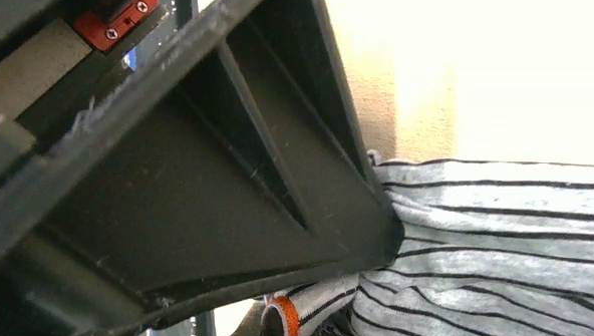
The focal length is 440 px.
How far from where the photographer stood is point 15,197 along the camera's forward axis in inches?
1.88

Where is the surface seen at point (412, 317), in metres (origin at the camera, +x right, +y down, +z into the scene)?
(0.029, 0.037, 0.105)

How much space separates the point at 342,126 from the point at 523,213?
41 millimetres

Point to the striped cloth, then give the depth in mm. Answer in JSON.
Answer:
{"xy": [547, 256], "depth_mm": 85}

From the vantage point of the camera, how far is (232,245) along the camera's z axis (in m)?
0.081

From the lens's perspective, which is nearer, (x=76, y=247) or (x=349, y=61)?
(x=76, y=247)

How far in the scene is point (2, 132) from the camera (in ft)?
0.156

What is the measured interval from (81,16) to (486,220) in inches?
3.71

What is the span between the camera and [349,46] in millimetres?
137

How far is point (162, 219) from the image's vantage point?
0.072 m

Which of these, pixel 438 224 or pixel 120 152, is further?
pixel 438 224

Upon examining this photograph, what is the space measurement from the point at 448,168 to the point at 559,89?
0.028m

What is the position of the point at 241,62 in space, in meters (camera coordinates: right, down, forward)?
(-0.010, -0.019, 0.082)

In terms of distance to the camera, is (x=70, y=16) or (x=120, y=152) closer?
(x=120, y=152)

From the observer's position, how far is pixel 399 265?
0.359ft

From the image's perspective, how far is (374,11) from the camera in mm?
128

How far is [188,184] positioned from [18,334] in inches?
1.30

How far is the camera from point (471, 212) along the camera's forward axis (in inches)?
3.79
